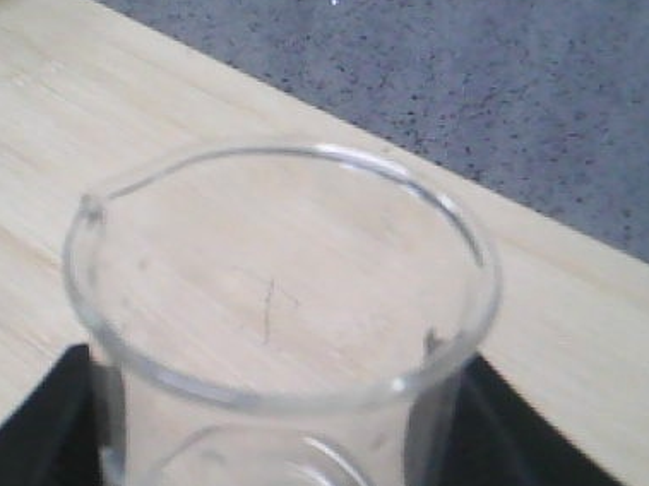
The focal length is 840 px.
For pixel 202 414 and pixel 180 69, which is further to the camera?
pixel 180 69

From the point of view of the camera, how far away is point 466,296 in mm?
110

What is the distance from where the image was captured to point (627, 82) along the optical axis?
0.313m

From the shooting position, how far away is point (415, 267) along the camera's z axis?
11.5 centimetres

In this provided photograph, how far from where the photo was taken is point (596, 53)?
0.328 m

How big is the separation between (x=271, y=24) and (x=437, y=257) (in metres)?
0.232

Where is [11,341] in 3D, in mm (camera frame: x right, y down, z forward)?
(-67, 21, 178)

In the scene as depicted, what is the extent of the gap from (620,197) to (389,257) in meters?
0.167

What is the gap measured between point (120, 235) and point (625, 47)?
0.280 m

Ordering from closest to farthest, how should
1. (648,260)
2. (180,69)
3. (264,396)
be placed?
1. (264,396)
2. (648,260)
3. (180,69)

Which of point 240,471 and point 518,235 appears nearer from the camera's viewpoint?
point 240,471

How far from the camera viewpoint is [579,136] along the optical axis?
0.931ft

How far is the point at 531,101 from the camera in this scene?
297 mm

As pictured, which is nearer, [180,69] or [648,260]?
[648,260]

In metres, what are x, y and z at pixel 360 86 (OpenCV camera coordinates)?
(0.013, -0.056, 0.297)

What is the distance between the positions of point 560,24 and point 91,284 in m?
0.289

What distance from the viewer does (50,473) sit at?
8.4cm

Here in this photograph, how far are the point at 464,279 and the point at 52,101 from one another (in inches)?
6.81

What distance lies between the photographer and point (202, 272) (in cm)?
11.7

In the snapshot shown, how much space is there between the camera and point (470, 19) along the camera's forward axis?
340 mm

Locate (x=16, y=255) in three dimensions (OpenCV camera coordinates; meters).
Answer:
(-0.073, 0.003, 0.196)

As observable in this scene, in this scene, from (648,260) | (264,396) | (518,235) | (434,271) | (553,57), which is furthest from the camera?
(553,57)

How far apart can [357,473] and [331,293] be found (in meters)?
0.029
